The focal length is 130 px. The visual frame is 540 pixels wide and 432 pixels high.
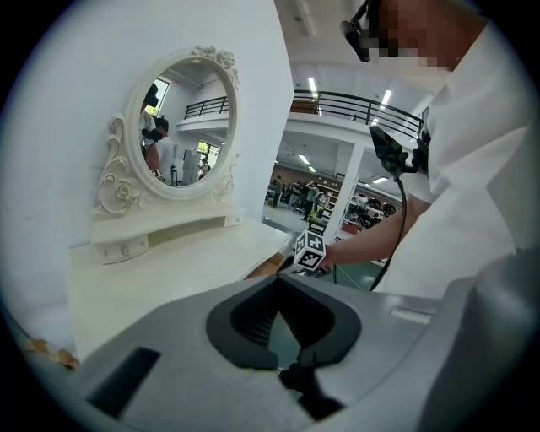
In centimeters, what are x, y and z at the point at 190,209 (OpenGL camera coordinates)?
(-39.6, 2.9, -55.3)

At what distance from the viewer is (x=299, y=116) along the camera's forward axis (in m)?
2.675

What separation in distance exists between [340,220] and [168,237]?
3.022 m

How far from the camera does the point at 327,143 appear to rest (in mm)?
2926

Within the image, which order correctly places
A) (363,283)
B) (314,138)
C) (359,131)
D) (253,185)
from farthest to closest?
1. (314,138)
2. (359,131)
3. (363,283)
4. (253,185)

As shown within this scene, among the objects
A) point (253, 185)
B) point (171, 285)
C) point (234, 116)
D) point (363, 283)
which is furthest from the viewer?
point (363, 283)

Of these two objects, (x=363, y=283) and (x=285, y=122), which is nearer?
(x=285, y=122)

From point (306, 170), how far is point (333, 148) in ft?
5.205

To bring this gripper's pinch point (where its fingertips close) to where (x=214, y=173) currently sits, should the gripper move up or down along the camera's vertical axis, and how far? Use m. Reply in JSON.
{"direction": "up", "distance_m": 0.283}

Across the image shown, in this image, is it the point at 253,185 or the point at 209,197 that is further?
the point at 253,185

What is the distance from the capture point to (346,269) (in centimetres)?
205.8

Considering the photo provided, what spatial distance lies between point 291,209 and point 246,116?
452.9cm

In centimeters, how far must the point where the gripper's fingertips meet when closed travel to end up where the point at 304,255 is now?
23.9

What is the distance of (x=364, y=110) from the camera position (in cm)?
218.1

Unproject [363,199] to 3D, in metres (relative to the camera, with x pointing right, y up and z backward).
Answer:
(2.074, 0.372, -2.552)

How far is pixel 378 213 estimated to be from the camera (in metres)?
2.410

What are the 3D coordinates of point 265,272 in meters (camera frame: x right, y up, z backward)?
(-0.038, -0.304, -0.643)

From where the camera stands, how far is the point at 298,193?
4902 millimetres

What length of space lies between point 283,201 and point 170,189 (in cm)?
479.5

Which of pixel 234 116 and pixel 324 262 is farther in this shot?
pixel 234 116

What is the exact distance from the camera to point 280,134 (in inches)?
44.72

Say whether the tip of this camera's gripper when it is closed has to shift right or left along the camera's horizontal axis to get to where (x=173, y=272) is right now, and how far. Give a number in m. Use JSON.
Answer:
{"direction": "left", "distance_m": 0.312}

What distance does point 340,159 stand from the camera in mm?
3551

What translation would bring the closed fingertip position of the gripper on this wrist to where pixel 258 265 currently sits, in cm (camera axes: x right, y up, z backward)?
(-6.5, -15.1, -39.4)

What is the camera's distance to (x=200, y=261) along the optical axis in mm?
408

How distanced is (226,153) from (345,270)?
247.6 centimetres

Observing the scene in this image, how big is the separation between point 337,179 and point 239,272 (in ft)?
16.385
